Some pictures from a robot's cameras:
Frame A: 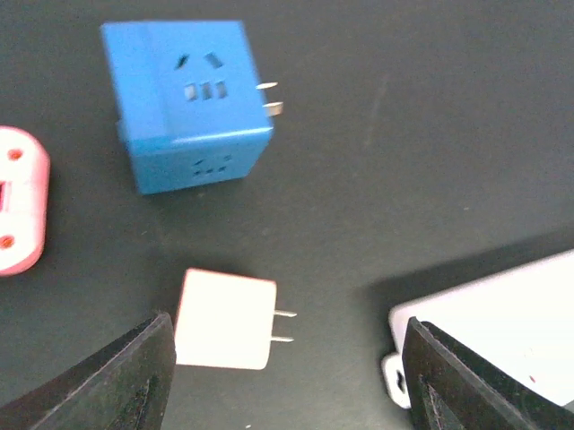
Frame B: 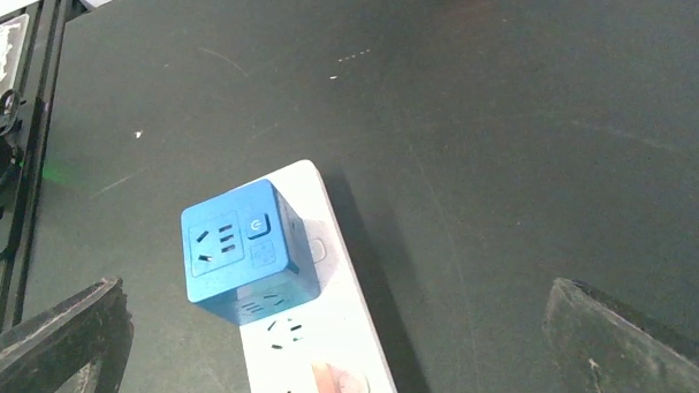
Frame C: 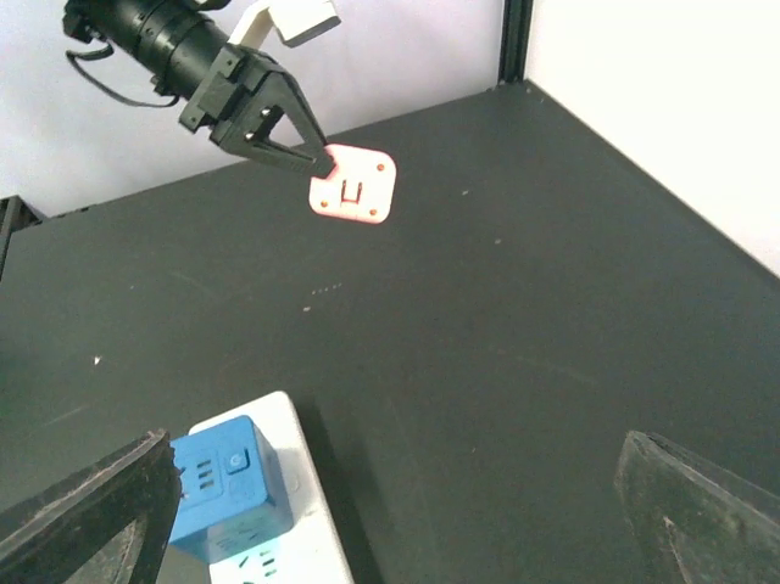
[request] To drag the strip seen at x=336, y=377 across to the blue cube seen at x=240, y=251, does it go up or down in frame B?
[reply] up
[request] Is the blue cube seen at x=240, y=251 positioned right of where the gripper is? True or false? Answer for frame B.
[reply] false
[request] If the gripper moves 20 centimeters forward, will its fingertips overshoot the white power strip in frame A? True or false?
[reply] true
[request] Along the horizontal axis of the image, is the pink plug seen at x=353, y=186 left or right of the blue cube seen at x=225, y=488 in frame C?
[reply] right
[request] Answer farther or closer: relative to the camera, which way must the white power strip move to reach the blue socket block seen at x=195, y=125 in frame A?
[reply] closer
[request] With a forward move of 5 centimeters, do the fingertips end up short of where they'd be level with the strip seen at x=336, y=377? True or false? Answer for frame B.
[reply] true
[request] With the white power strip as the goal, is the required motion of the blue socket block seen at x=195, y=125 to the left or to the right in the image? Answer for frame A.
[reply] right
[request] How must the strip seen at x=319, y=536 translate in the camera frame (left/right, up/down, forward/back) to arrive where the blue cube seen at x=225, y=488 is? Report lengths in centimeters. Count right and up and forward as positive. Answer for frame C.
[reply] (-4.8, +4.4, -3.4)
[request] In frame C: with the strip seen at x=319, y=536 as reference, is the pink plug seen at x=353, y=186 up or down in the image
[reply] up
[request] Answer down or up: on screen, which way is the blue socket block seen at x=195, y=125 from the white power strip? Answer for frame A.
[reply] up
